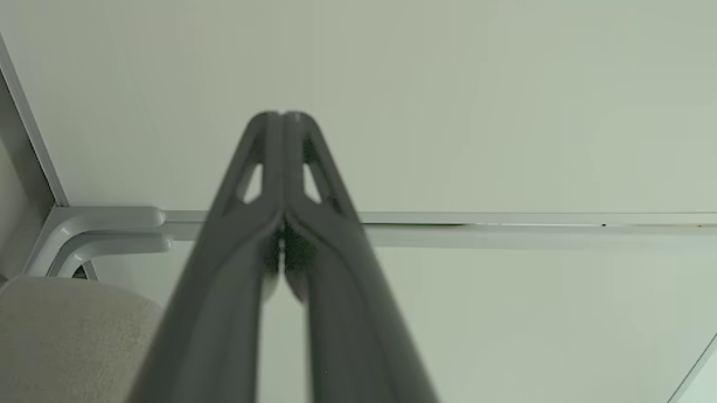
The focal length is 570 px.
Comparing how far the point at (651,192) and the point at (669,299) are from the camera, the nearer is the point at (651,192).
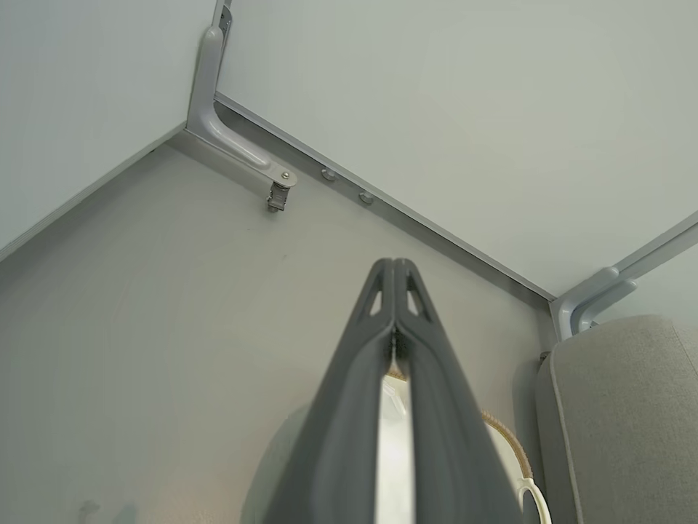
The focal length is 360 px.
Comparing how far the point at (587,426) and the point at (684,426) are from the camera, the nearer is the point at (684,426).
